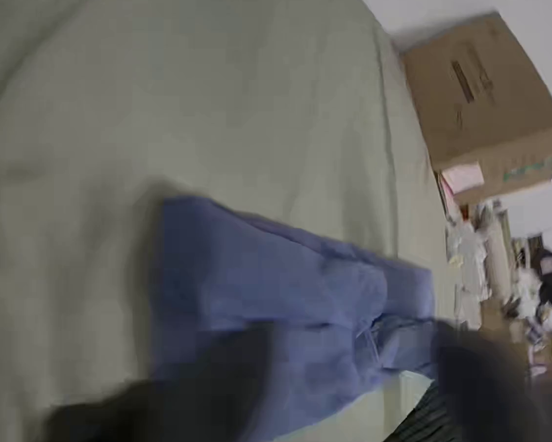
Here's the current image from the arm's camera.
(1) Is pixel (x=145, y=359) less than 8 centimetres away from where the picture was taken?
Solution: no
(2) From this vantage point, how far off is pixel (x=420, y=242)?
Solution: 50.7 centimetres
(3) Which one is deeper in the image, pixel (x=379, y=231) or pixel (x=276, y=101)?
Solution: pixel (x=379, y=231)
